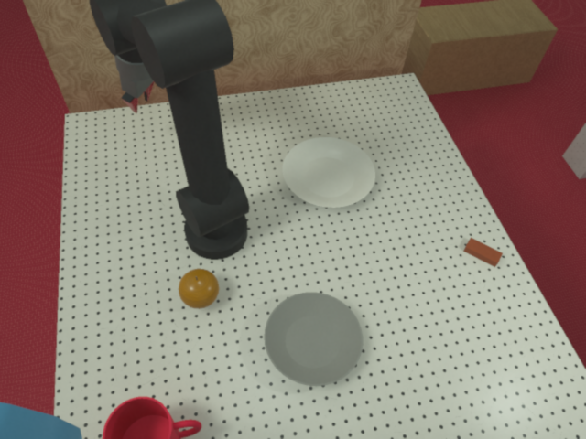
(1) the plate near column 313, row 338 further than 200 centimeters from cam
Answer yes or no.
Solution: No.
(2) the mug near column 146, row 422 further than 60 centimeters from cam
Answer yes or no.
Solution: Yes.
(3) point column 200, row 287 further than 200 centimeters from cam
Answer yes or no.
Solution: No.
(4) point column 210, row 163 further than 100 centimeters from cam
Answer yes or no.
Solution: No.
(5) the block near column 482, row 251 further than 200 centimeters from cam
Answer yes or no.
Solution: No.
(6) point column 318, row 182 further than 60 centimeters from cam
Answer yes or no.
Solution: Yes.
